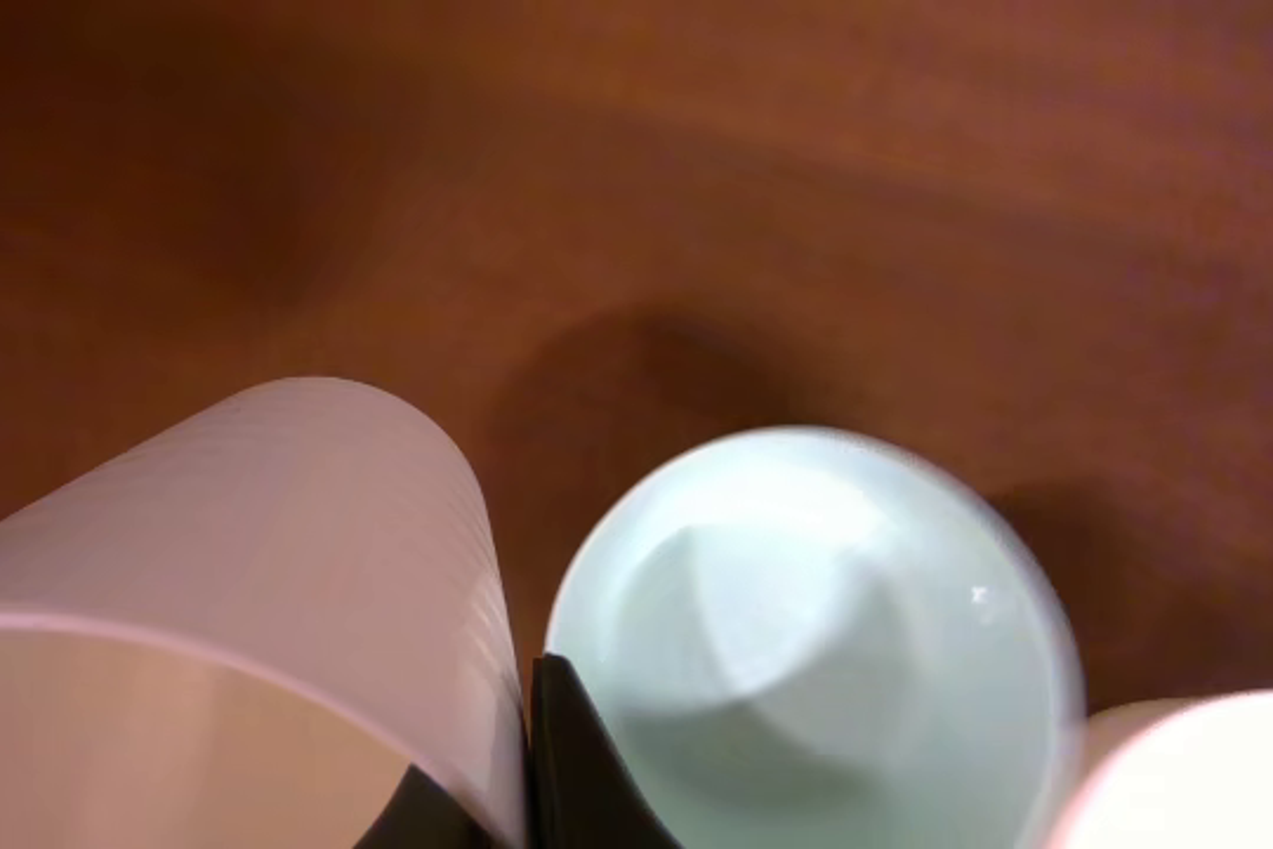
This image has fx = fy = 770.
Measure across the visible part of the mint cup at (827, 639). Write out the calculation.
Physical size ≈ 12.9 cm
Opposite edges: (548, 639), (1069, 639)
Apparent size = 1069 - 548 = 521 px
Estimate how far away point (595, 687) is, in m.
0.224
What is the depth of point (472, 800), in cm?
6.0
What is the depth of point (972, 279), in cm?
23.3
